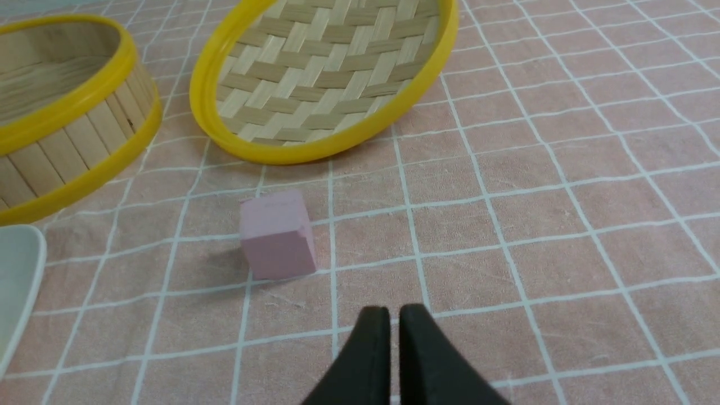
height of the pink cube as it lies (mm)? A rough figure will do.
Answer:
35
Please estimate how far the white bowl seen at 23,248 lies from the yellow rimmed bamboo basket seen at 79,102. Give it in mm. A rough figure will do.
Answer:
106
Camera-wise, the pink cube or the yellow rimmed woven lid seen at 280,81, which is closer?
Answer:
pink cube
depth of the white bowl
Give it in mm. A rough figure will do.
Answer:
301
